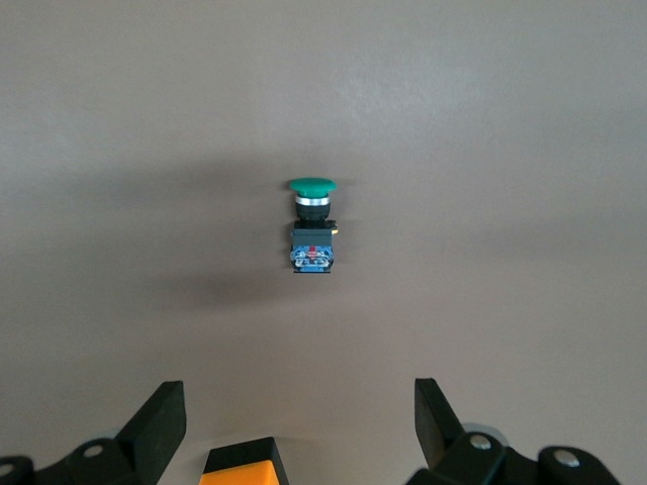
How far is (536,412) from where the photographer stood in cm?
41.6

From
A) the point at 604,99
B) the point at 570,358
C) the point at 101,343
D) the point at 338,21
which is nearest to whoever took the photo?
the point at 338,21

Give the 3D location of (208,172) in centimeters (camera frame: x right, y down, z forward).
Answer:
(-10.1, -6.2, 33.6)

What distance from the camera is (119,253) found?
352 mm

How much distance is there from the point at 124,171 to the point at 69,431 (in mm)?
279

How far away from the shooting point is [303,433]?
1.350ft

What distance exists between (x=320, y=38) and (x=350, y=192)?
12.6cm

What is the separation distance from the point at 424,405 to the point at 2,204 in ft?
1.263

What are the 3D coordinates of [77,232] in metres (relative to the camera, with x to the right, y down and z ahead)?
(-0.221, -0.010, 0.346)

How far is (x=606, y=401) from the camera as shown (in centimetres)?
41.5

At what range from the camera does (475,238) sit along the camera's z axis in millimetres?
361

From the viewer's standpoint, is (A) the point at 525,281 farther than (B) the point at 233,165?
Yes

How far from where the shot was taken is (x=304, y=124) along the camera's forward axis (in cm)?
32.9

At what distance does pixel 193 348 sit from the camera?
0.380m

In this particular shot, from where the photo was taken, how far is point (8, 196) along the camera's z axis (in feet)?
1.099

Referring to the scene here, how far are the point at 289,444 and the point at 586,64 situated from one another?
17.89 inches

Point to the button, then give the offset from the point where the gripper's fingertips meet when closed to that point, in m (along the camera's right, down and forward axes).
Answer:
(312, 228), offset (0.000, -0.072, 0.161)
